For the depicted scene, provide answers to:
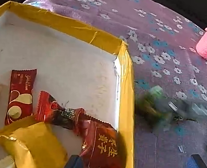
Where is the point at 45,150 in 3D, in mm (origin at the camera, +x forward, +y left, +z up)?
(148, 51, -54)

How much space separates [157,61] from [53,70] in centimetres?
22.3

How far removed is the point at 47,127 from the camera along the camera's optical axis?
174 millimetres

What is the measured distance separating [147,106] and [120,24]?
207 mm

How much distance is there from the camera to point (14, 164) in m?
0.143

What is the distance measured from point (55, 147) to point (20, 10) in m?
0.231

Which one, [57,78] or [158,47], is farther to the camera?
[158,47]

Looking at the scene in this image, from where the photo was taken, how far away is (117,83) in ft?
0.932

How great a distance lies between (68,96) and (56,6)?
8.28 inches

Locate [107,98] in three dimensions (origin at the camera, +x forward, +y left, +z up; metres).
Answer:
(0.257, -0.005, -0.019)

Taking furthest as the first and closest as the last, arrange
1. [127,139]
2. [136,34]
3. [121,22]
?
[121,22]
[136,34]
[127,139]

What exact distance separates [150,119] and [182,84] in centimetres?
14.1

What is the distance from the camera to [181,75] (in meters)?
0.375

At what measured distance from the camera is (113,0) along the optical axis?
0.546 meters

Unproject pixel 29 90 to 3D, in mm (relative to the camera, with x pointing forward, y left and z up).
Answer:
(205, 86, -5)

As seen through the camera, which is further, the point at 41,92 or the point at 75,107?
the point at 75,107

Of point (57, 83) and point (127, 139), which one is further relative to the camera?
point (57, 83)

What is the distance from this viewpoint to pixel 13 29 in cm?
27.3

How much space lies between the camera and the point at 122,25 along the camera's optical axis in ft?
1.255

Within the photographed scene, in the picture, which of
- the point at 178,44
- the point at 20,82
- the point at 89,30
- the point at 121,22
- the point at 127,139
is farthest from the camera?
the point at 178,44

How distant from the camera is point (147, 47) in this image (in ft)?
1.280

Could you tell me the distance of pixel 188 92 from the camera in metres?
0.345

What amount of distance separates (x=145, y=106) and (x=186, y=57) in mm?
252
